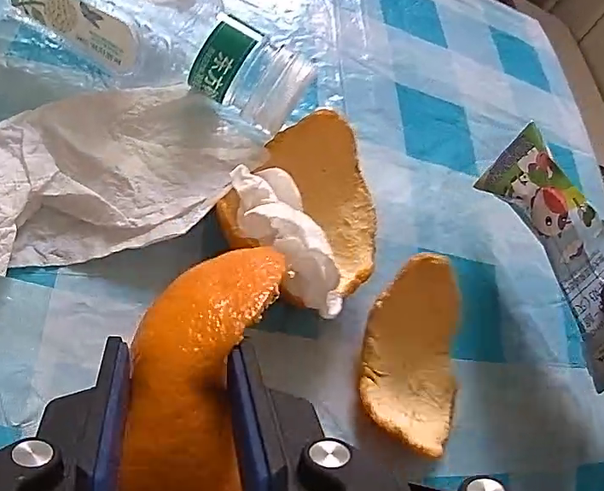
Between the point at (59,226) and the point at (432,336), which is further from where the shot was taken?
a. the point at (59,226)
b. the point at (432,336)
b
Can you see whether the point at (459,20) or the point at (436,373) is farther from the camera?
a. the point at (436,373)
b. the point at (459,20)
b
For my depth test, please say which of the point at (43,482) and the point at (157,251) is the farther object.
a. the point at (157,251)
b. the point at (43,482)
a
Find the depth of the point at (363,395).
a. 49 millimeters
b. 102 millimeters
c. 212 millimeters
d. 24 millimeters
c
